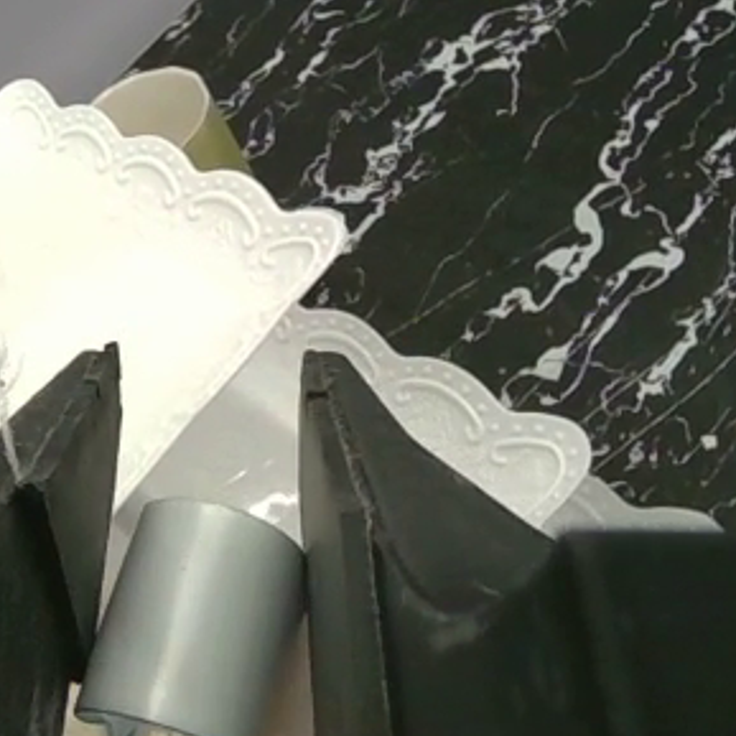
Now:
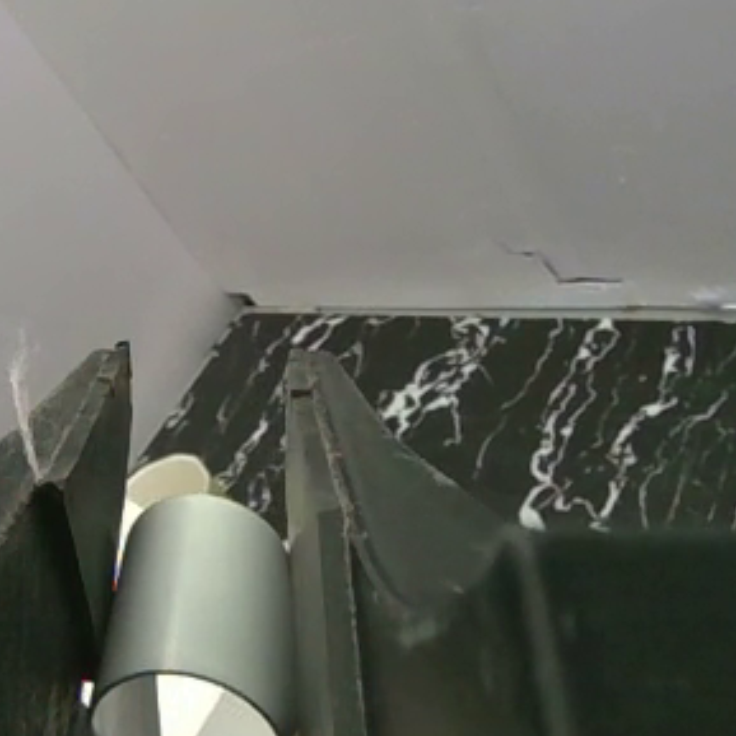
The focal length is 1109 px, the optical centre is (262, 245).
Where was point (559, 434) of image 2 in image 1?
[641, 126]
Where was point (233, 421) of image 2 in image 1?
[243, 44]
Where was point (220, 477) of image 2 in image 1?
[221, 105]
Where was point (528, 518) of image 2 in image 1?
[585, 218]
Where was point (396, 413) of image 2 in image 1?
[441, 73]
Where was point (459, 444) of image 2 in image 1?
[514, 116]
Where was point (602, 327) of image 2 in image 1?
[719, 7]
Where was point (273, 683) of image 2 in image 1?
moved
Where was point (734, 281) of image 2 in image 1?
out of view
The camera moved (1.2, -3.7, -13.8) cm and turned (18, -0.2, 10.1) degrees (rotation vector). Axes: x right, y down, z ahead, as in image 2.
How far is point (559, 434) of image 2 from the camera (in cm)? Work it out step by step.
In image 1: (641, 126)
Lens distortion: small
Corrected for the turn = (641, 126) rotated by (-18, 0.2, -10.1) degrees = (652, 410)
Disparity in x = 652 - 559 = 93 px
Pixels from centre = 652 - 262 = 390 px
Depth = (focal length · move right - pixels from centre · move ahead) / disparity = (1109 · 1.2 - 390 · (-13.8)) / 93 = (1330.8 - (-5382)) / 93 = 6712.8 / 93 = 72.2 cm
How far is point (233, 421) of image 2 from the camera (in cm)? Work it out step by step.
In image 1: (243, 44)
Lens distortion: small
Corrected for the turn = (243, 44) rotated by (-18, 0.2, -10.1) degrees = (243, 400)
Disparity in y = 400 - 421 = -21 px
Pixels from centre = 400 - 245 = 155 px
Depth = (focal length · move down - pixels from centre · move ahead) / disparity = (1109 · (-3.7) - 155 · (-13.8)) / (-21) = (-4103.3 - (-2139)) / (-21) = -1964.3 / (-21) = 93.5 cm
